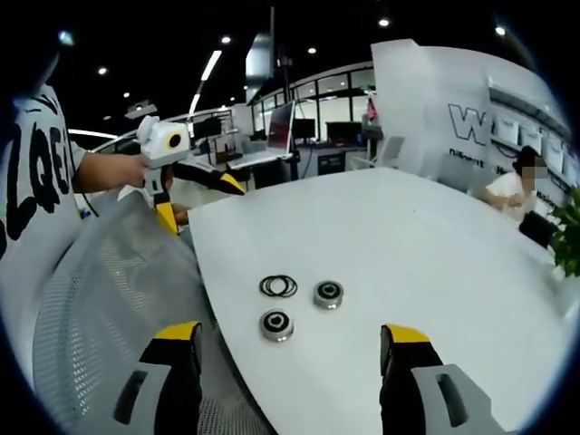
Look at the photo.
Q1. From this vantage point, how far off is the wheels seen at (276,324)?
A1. 20.8 centimeters

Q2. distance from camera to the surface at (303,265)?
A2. 33.4 centimeters

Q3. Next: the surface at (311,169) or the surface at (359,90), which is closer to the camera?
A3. the surface at (311,169)

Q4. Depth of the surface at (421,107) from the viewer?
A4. 158.1 centimeters

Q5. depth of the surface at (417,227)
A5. 42.6 centimeters

